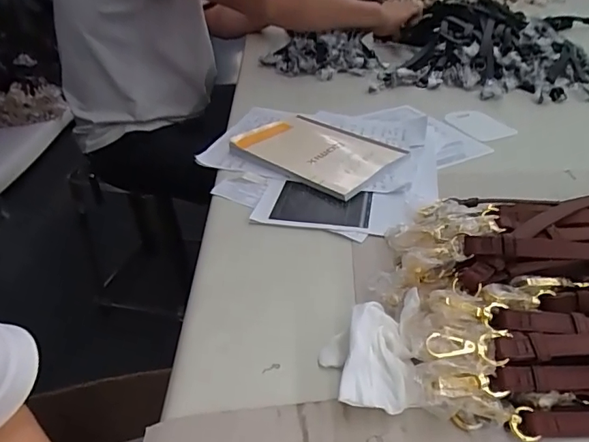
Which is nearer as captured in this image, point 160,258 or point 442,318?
point 442,318

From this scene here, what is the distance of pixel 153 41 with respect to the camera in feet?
3.35

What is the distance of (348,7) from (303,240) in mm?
557

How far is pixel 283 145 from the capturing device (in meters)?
0.70

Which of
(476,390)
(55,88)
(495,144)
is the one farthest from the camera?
(55,88)

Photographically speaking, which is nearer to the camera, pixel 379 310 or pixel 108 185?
pixel 379 310

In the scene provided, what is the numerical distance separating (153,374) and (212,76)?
0.79 m

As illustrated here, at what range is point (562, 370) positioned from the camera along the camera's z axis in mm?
324

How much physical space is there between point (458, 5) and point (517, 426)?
1.10m

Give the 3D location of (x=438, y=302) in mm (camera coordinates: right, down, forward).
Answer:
(107, 60, 354)

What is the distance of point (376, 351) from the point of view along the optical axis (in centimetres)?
36.1

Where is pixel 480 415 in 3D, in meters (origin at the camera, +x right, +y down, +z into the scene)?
(0.127, 0.132, 0.322)

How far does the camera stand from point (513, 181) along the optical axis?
0.63 m

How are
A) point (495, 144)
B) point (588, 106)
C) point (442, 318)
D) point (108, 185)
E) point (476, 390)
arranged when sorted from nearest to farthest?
point (476, 390)
point (442, 318)
point (495, 144)
point (588, 106)
point (108, 185)

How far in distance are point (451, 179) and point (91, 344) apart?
141.1cm

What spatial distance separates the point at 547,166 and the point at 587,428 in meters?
0.39

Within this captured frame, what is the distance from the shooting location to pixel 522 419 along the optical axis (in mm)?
322

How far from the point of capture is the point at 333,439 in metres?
0.33

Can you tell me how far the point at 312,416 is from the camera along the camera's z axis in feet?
1.13

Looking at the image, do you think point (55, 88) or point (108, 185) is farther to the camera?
point (55, 88)

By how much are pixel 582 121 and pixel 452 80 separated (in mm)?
234

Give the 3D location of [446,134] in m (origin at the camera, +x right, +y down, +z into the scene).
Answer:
(0.232, -0.131, 0.726)

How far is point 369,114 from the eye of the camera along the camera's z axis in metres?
0.80
